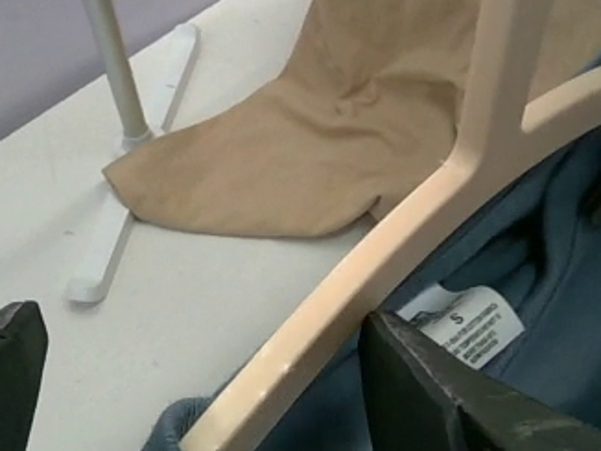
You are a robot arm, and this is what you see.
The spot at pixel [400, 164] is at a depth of 67cm.
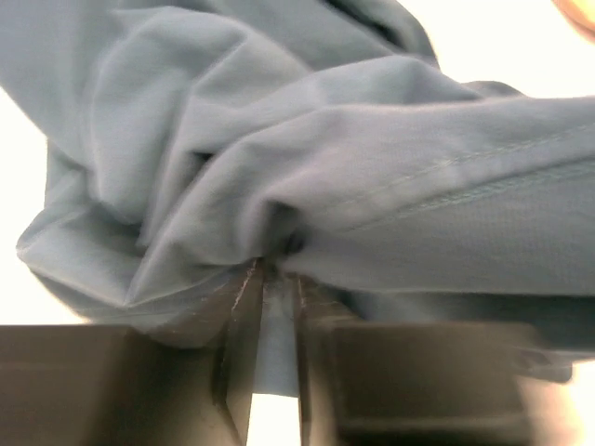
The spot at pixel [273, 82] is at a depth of 16cm.
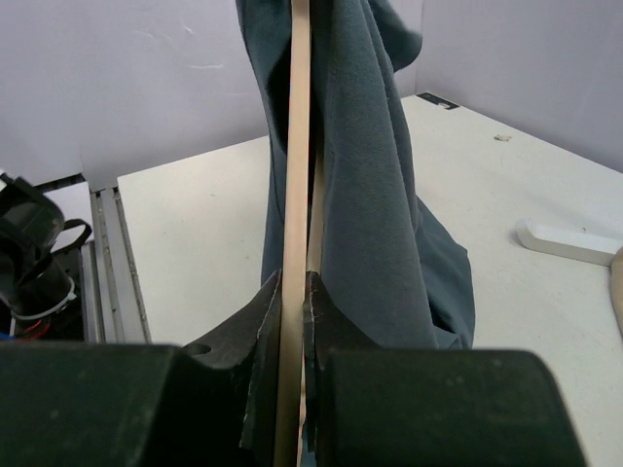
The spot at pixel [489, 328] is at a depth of 38cm.
